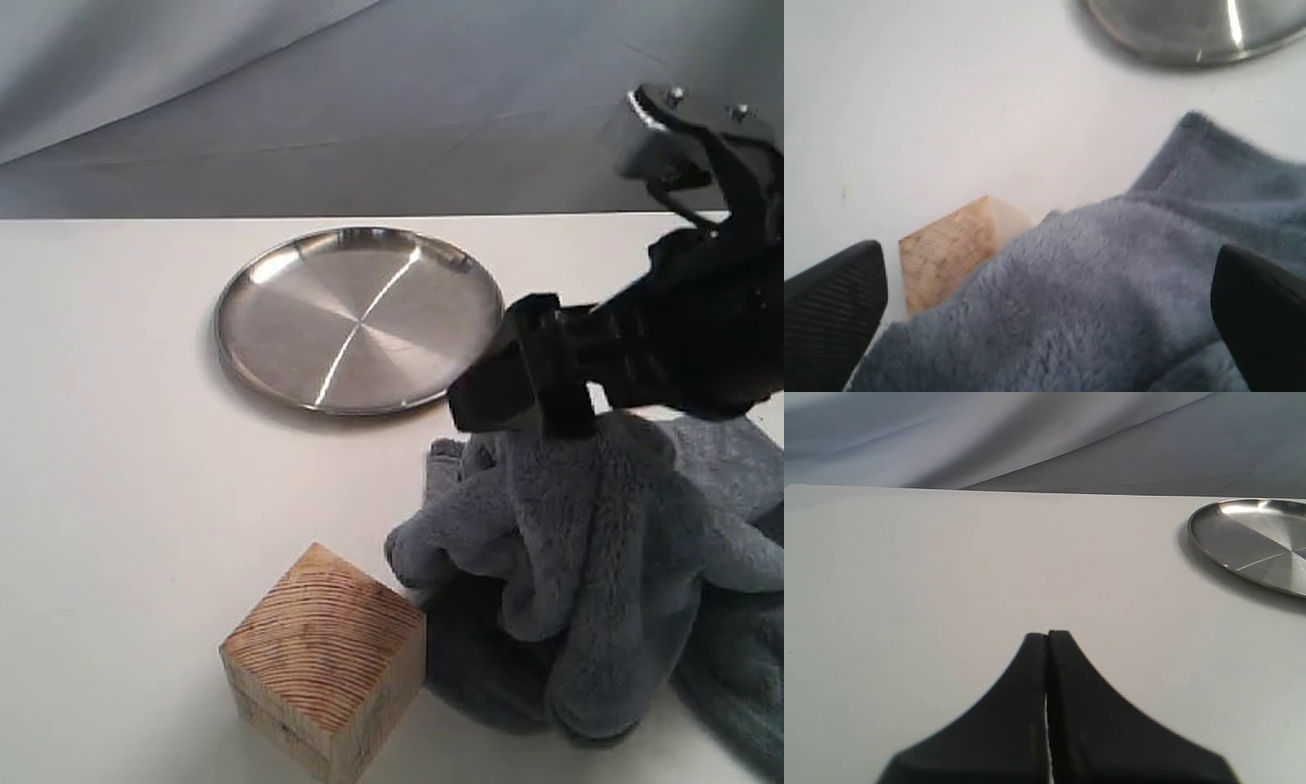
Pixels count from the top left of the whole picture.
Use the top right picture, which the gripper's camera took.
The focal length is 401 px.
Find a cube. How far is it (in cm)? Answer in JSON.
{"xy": [944, 248], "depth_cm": 28.6}
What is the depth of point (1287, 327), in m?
0.087
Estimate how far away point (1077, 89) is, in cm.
37.5
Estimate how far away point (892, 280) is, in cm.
39.1
